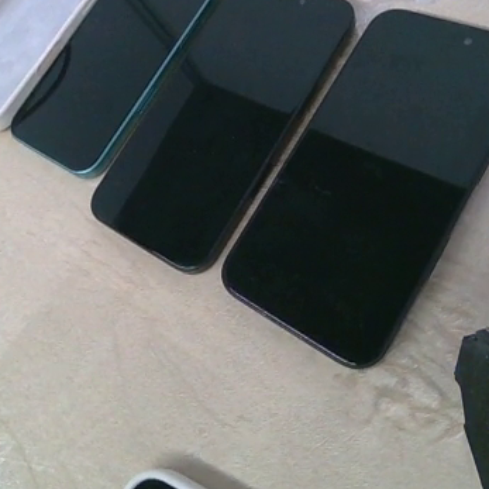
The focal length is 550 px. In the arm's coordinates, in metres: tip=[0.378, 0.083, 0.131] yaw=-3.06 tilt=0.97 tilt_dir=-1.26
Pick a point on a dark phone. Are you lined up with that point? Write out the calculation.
Dark phone: pixel (78, 114)
Going straight down, the gripper lands at: (313, 407)
Offset right in the image ≈ -0.110 m
Offset up in the image ≈ 0.141 m
Image right, in the arm's axes = (cos(yaw), sin(yaw)) = (cos(-3.06), sin(-3.06)) = (-0.997, -0.082)
Image up, in the arm's axes = (-sin(yaw), cos(yaw)) = (0.082, -0.997)
Move = offset right * image right + offset up * image up = -0.110 * (-0.997, -0.082) + 0.141 * (0.082, -0.997) = (0.121, -0.132) m
New position = tip + move = (0.378, 0.083) + (0.121, -0.132) = (0.499, -0.049) m
Length of the move = sqrt(0.121^2 + (-0.132)^2) = 0.179 m
Lined up (within 0.02 m)? 0.179 >= 0.02, so no
